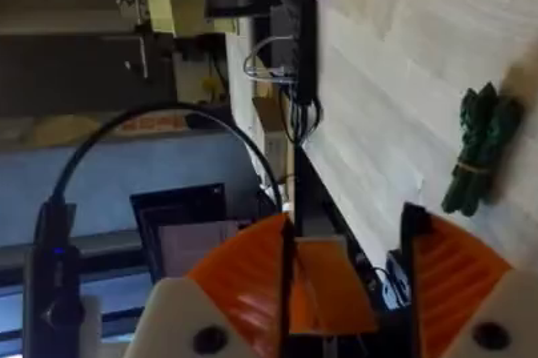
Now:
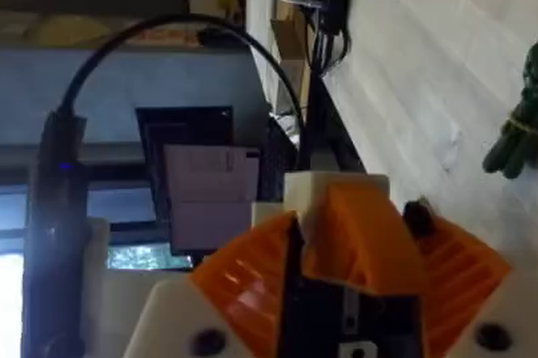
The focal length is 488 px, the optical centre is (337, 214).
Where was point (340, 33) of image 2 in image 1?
[312, 104]
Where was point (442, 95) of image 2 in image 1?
[404, 148]
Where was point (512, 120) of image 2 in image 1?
[459, 163]
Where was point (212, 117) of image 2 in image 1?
[204, 196]
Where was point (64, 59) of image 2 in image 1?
[58, 156]
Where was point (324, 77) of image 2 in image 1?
[303, 145]
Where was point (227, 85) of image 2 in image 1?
[217, 163]
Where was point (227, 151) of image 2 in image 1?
[219, 225]
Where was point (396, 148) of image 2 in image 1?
[372, 202]
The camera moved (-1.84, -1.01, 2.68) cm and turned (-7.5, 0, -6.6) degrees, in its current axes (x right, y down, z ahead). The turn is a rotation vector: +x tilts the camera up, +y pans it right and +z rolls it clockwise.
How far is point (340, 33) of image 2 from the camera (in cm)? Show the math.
Same point in image 1: (312, 104)
Lens distortion: small
Without the rotation = (312, 104) rotated by (7.5, 0, 6.6) degrees = (328, 32)
Disparity in x = 328 - 340 = -12 px
Pixels from centre = 328 - 337 = -9 px
Depth = (focal length * move right - pixels from centre * move ahead) / disparity = (488 * (-1.84) - (-9) * 2.68) / (-12) = (-897.92 - (-24.12)) / (-12) = -873.8 / (-12) = 72.8 cm
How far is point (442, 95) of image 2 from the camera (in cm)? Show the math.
Same point in image 1: (404, 148)
Lens distortion: small
Without the rotation = (404, 148) rotated by (7.5, 0, 6.6) degrees = (417, 90)
Disparity in x = 417 - 442 = -25 px
Pixels from centre = 417 - 337 = 80 px
Depth = (focal length * move right - pixels from centre * move ahead) / disparity = (488 * (-1.84) - 80 * 2.68) / (-25) = (-897.92 - 214.4) / (-25) = -1112.32 / (-25) = 44.5 cm
